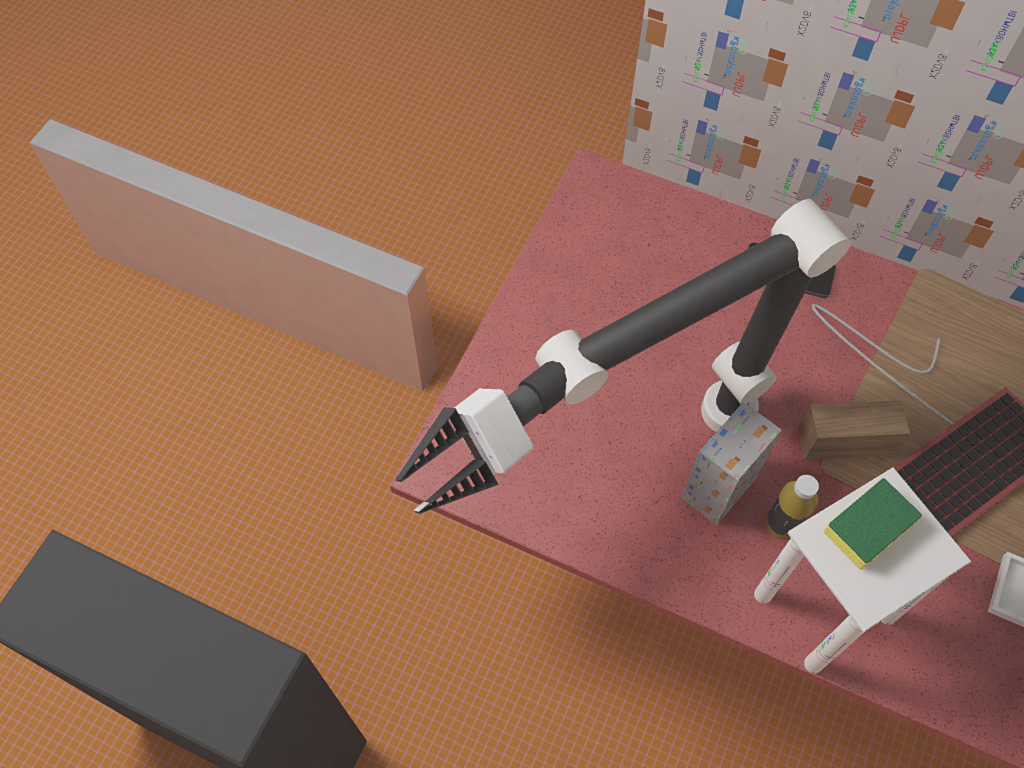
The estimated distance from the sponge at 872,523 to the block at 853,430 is 0.3m.
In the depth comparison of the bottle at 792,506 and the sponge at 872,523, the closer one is the sponge.
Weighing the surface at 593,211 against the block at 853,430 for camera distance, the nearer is the block at 853,430.
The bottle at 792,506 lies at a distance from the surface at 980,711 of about 0.4m.
